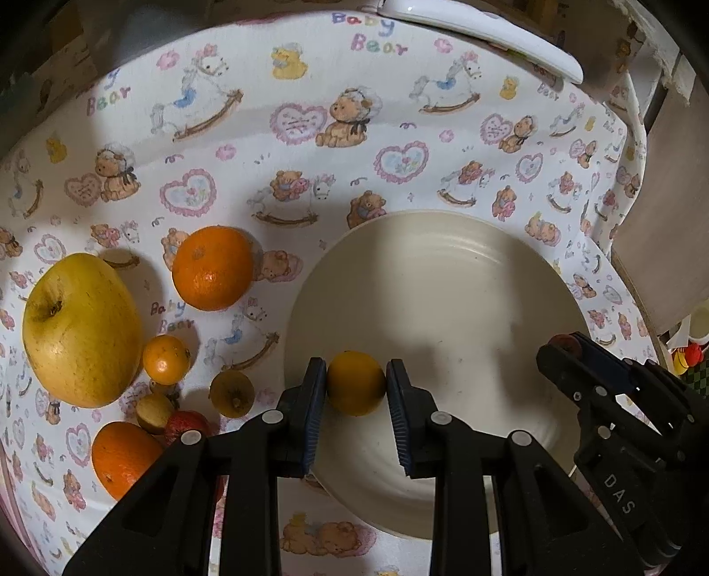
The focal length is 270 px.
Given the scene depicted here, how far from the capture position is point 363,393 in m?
0.112

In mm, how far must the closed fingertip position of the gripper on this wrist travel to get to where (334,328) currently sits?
23

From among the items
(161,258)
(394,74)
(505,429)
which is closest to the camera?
(394,74)

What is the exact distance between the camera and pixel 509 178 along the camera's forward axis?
0.193 metres

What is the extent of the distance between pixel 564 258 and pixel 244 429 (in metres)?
0.336

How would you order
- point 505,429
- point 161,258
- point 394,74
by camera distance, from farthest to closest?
1. point 161,258
2. point 505,429
3. point 394,74

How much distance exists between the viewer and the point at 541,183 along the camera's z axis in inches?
7.83

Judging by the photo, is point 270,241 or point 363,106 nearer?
point 363,106

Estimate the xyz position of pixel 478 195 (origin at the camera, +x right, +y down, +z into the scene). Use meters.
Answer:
(0.105, -0.084, 0.200)

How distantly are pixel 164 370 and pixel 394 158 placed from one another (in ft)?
0.598

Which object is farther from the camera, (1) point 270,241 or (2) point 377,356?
(1) point 270,241

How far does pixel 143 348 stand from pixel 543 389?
0.830 feet

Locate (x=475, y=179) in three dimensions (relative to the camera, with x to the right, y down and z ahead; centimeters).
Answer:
(9.7, -9.2, 18.6)

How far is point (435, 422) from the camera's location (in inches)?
2.97

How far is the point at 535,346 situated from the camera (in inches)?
5.98

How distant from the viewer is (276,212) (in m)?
0.164

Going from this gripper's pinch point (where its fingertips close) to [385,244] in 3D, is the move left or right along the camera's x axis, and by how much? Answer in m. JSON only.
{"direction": "right", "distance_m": 0.020}

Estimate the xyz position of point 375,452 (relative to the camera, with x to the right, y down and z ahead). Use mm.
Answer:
(11, 77, 119)

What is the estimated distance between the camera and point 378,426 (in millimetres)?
126

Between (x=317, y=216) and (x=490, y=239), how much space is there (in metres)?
0.122

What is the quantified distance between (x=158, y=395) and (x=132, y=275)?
0.311 ft

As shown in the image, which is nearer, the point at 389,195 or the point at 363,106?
the point at 363,106

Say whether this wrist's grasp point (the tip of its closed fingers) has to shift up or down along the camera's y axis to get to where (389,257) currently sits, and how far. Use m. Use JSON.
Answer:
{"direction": "up", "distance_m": 0.058}

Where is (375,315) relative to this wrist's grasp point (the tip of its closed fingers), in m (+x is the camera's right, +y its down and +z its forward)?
(0.013, -0.024, 0.021)

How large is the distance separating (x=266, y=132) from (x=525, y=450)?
0.169 meters

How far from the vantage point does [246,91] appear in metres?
0.092

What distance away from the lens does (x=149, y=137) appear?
0.089m
